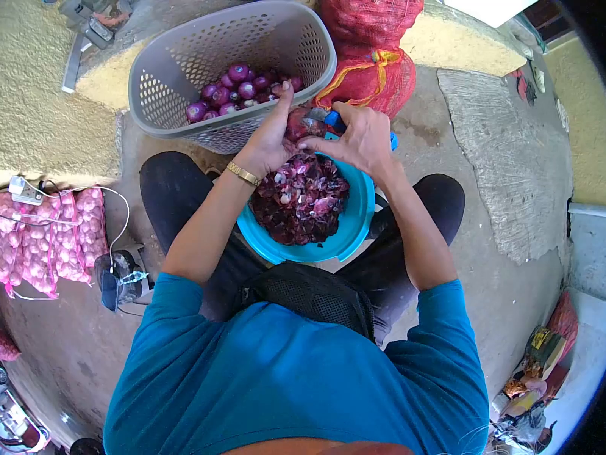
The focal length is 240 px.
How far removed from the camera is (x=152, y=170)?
0.300 metres

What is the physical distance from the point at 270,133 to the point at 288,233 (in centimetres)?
46.6

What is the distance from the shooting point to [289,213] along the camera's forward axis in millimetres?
705

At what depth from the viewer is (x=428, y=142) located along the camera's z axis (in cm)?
82.6

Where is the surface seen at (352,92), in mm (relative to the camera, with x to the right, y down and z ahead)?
(157, -398, 603)

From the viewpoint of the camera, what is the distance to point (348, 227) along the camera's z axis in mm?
723

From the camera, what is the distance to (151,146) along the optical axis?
757 mm

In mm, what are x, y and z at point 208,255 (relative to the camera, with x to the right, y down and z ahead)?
(-131, 40, 308)

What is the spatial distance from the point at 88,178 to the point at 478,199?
1.605 m

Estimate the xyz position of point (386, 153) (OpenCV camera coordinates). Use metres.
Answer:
(0.120, -0.103, 0.306)

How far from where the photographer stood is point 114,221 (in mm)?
743

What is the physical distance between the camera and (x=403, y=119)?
2.681 feet

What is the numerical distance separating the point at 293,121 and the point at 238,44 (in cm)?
44.3

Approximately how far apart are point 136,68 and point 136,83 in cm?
3.9

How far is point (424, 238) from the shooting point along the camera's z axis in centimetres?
30.8

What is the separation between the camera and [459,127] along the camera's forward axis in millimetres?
826

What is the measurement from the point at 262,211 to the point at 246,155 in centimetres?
40.0
